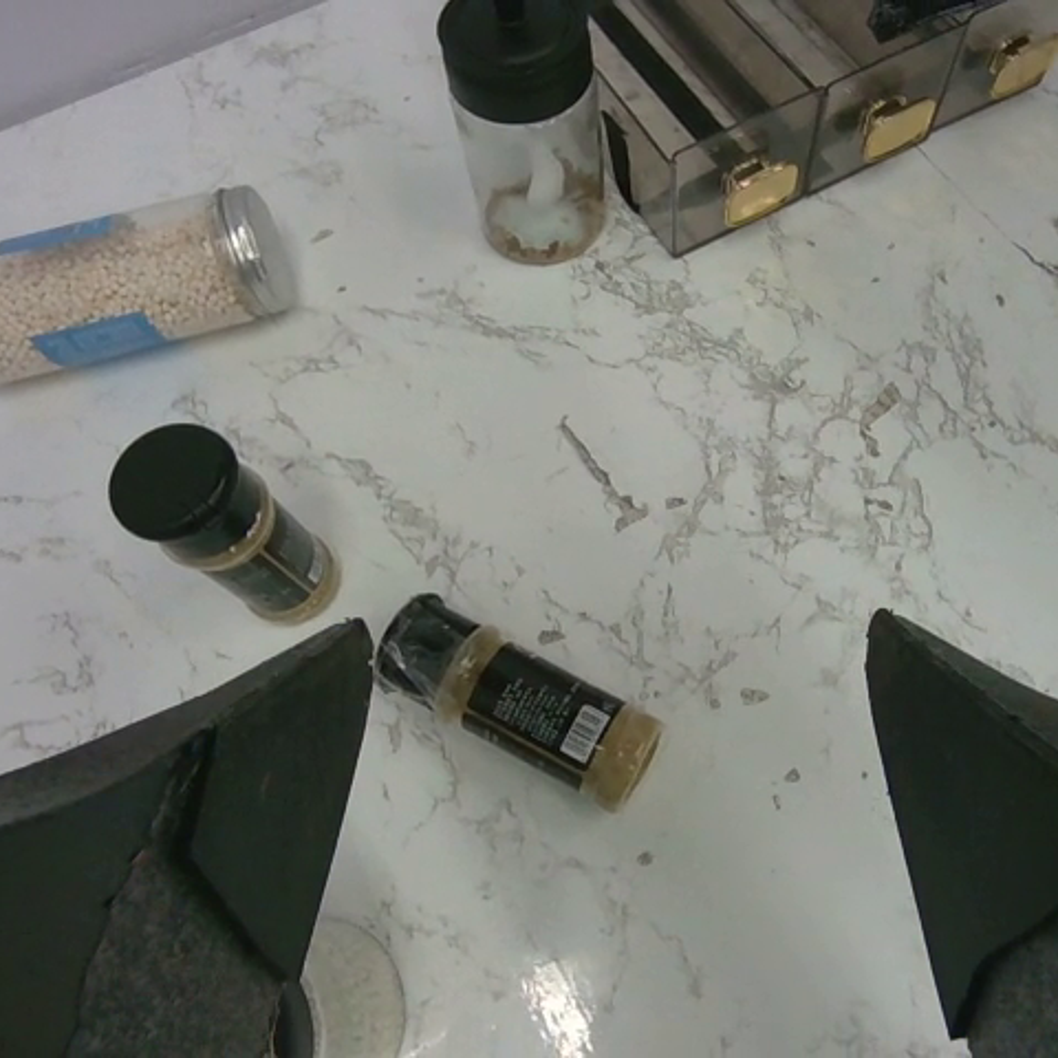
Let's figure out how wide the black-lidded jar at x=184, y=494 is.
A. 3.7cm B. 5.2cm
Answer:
A
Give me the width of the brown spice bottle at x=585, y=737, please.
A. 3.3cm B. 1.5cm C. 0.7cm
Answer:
A
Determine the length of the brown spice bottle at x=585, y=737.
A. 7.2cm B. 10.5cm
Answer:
B
